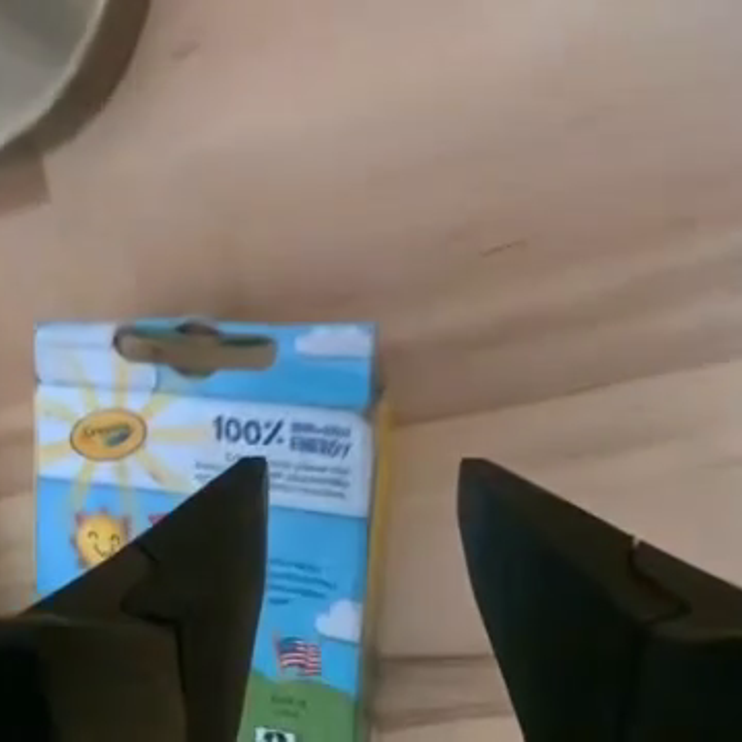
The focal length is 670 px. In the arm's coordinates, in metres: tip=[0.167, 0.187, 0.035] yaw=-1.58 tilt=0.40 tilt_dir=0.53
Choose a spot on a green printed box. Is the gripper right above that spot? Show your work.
Green printed box: pixel (312, 559)
Going straight down, the gripper lands at: (378, 479)
Error right in the picture ~ -0.013 m
Error up in the picture ~ -0.016 m
Picture right, in the arm's axes = (cos(yaw), sin(yaw)) = (cos(-1.58), sin(-1.58)) = (-0.009, -1.000)
Picture up, in the arm's axes = (-sin(yaw), cos(yaw)) = (1.000, -0.009)
Move = error right * picture right + error up * picture up = -0.013 * (-0.009, -1.000) + (-0.016) * (1.000, -0.009) = (-0.016, 0.013) m
Target = tip + move = (0.167, 0.187) + (-0.016, 0.013) = (0.151, 0.200) m
Distance to move = sqrt((-0.016)**2 + 0.013**2) = 0.021 m
Lined up (within 0.02 m)? 0.021 >= 0.02, so no
